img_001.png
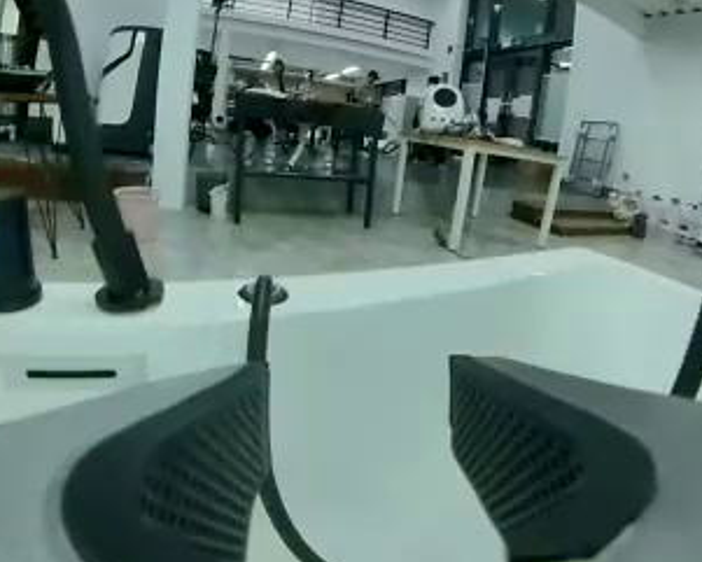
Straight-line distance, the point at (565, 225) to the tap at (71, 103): three hundred seventy-two centimetres.
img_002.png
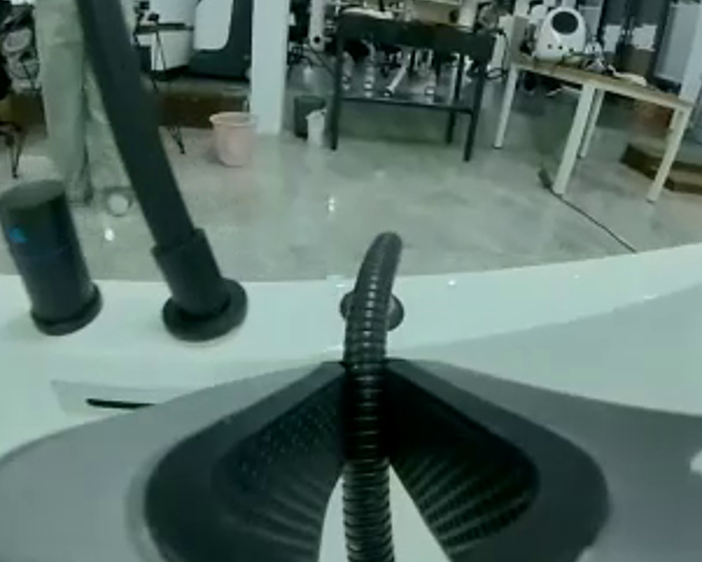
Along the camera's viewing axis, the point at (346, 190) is one hundred seventy centimetres out.
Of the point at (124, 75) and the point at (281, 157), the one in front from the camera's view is the point at (124, 75).
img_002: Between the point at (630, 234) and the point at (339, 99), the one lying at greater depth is the point at (339, 99).
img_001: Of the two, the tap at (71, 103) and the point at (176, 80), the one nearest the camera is the tap at (71, 103).
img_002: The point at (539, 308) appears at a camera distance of twenty-six centimetres.
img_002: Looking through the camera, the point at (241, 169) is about one hundred seventy-seven centimetres away.
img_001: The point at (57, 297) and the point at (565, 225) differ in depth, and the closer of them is the point at (57, 297).
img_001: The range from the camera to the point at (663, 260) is two hundred seventy centimetres.
